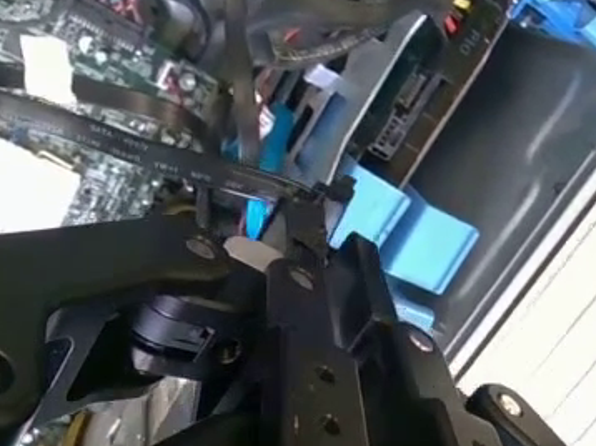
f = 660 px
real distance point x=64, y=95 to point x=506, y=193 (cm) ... 15.3
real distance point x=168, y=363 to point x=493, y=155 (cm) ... 18.8
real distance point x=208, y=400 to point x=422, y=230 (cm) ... 12.1
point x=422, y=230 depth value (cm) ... 21.3
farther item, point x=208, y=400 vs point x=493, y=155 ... point x=493, y=155
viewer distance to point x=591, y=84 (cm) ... 22.8
